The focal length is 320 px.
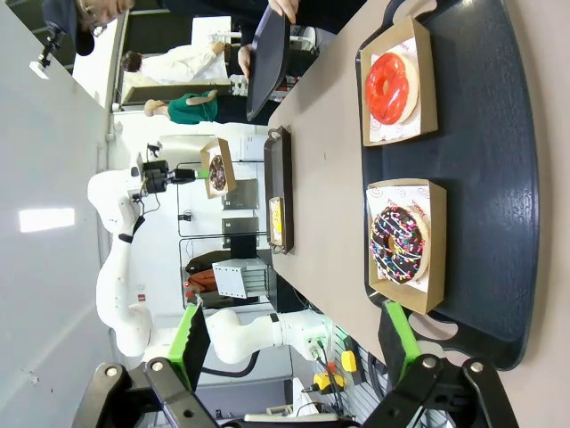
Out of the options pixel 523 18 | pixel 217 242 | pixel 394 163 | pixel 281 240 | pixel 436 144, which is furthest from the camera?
pixel 217 242

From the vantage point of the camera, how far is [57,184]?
2644 mm

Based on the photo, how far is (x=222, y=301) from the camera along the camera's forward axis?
406.8 centimetres

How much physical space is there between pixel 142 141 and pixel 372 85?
449.9 centimetres

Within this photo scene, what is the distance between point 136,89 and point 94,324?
11.334 ft

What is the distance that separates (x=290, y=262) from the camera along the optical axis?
3.248 ft

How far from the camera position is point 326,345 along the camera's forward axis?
104.6 cm

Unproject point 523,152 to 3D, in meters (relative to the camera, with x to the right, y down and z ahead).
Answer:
(0.204, -0.059, 0.221)

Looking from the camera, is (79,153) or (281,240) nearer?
(281,240)

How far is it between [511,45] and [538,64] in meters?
0.035

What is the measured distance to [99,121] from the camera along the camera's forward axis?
373.3 cm

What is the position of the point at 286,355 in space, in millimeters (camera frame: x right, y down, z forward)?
(2, 2056, 4691)

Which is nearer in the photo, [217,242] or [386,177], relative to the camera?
[386,177]

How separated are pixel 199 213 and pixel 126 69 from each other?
8.389 ft

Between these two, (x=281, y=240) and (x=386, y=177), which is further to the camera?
(x=281, y=240)

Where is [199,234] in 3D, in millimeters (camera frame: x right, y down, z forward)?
(-1213, 176, 4435)

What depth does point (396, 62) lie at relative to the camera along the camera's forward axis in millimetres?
338

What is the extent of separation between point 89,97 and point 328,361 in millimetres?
4031

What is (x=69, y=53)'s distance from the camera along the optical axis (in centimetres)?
321.8

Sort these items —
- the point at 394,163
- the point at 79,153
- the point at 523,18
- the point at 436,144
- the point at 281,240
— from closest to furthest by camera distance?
the point at 523,18 < the point at 436,144 < the point at 394,163 < the point at 281,240 < the point at 79,153

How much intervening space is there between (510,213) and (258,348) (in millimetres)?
946

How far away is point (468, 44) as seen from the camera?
0.854 feet

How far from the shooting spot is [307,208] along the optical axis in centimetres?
81.5
